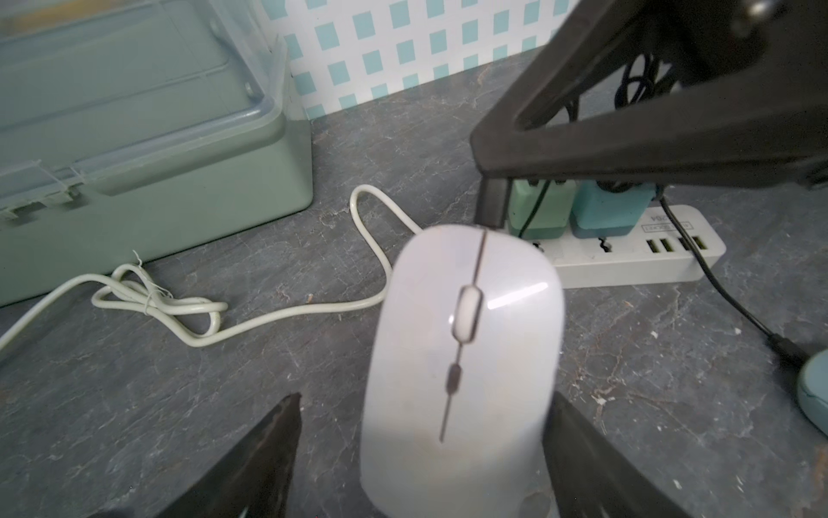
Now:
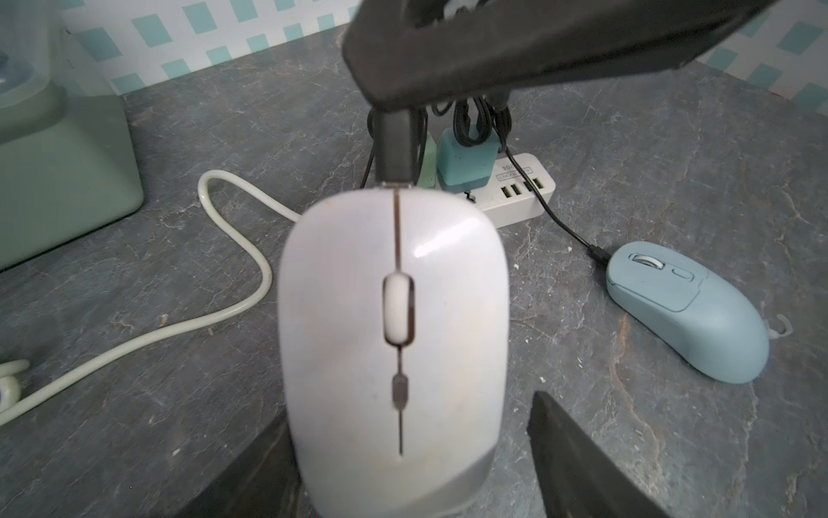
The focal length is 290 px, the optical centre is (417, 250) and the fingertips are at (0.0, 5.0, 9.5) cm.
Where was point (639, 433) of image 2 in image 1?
out of view
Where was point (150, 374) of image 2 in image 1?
[294, 339]
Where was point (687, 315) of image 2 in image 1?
out of view
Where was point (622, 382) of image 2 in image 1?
out of view
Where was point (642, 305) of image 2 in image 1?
out of view
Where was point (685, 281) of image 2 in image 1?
out of view
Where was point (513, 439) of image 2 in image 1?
out of view
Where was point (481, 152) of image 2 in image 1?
[629, 198]
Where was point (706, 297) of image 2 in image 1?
out of view
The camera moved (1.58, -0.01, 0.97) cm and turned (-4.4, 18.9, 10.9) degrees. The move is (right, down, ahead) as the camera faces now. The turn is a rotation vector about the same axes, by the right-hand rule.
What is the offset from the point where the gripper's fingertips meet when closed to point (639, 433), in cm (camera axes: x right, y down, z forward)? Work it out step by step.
Same point in image 1: out of view, so can't triangulate
Estimated depth: about 18.1 cm
Right of the camera: about 13.9 cm
Down from the camera: about 10.7 cm
Offset = (right, down, depth) - fingertips = (13.9, 10.7, 18.1) - (0.0, 5.0, 9.5) = (13.9, 5.7, 8.6) cm
Would the fingertips close on that exact spot? no
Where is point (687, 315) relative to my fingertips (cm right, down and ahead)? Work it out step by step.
Same point in image 1: out of view, so can't triangulate
Estimated depth: about 19.0 cm
Right of the camera: about 17.7 cm
Down from the camera: about 4.0 cm
Offset = (right, down, depth) - fingertips = (17.7, 4.0, 19.0) - (0.0, 5.0, 9.5) = (17.7, -1.0, 9.5) cm
Would the fingertips close on that exact spot? no
